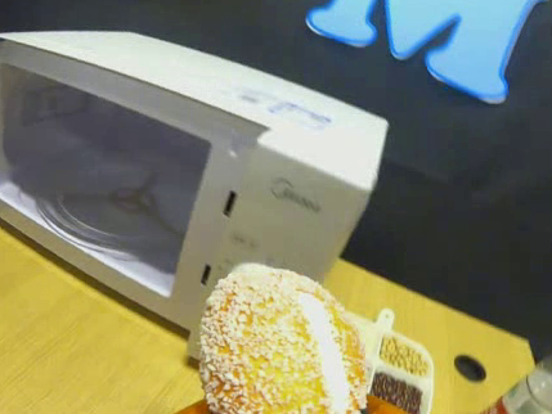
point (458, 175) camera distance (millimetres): 621
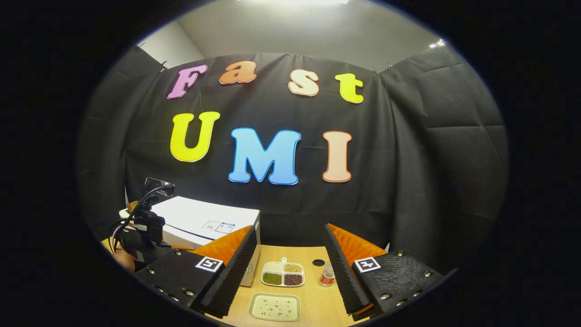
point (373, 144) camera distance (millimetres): 703
